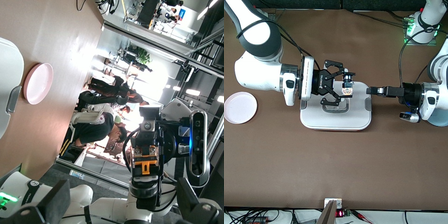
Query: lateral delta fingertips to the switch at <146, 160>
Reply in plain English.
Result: It's 2.9 centimeters to the right.
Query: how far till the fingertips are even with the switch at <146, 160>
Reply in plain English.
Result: The switch at <146, 160>: 15.8 centimeters.
